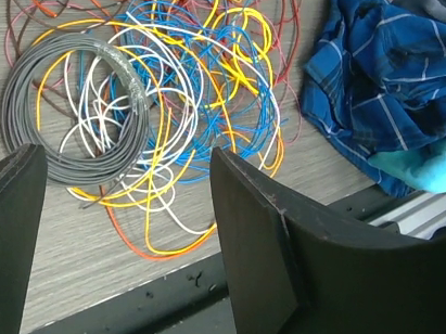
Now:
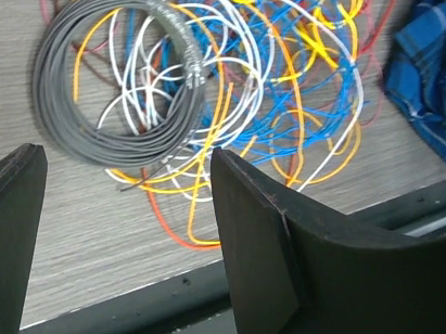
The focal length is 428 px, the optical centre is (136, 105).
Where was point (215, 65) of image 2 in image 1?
[156, 96]
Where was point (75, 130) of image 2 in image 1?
hidden
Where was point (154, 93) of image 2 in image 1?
[106, 121]
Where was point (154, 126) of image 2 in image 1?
[108, 149]
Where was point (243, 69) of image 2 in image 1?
[180, 98]
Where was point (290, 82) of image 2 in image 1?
[220, 108]
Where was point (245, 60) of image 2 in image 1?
[181, 89]
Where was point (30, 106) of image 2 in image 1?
[0, 137]
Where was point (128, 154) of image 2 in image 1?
[88, 173]
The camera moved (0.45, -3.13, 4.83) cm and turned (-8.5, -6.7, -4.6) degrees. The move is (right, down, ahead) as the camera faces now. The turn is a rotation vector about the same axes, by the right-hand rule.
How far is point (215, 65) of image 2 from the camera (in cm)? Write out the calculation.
In image 1: (156, 96)
Lens distortion: small
Corrected for the turn = (156, 96) rotated by (8.5, 6.7, 4.6) degrees = (211, 35)
Disparity in y = 35 - 65 = -30 px
Pixels from centre = 35 - 105 = -70 px
Depth = (focal length · move down - pixels from centre · move ahead) / disparity = (428 · (-3.13) - (-70) · 4.83) / (-30) = (-1339.64 - (-338.1)) / (-30) = -1001.54 / (-30) = 33.4 cm
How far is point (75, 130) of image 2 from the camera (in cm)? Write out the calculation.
In image 1: hidden, so can't triangulate
Estimated depth ≈ 27.2 cm
